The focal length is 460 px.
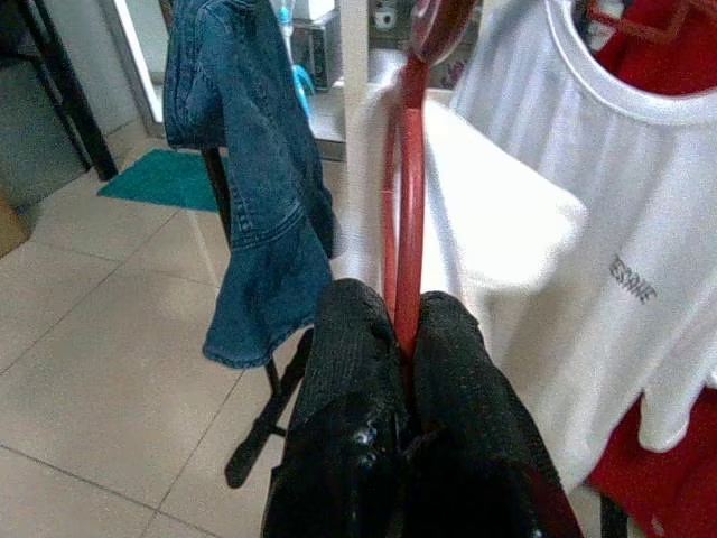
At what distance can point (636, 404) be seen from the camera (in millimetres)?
446

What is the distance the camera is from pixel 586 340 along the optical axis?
0.410m

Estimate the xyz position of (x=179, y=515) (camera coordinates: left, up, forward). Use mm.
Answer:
(318, -451, 816)

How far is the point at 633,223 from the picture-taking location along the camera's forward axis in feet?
1.120

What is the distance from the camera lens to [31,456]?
90.5 centimetres

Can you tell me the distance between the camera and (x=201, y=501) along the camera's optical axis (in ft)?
2.728

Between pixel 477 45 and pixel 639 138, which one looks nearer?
pixel 639 138

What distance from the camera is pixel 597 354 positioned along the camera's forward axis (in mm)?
404

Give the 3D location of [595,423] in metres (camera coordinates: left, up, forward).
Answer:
(-0.231, -0.152, 0.434)

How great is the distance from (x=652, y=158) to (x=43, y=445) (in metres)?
1.127

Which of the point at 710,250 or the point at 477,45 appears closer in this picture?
the point at 710,250

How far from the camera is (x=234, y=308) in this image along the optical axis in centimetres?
39.3

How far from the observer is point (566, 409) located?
17.68 inches

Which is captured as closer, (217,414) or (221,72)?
(221,72)

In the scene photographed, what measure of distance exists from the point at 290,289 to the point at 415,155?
13.75 inches

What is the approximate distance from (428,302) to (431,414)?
28 mm

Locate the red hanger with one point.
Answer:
(406, 202)
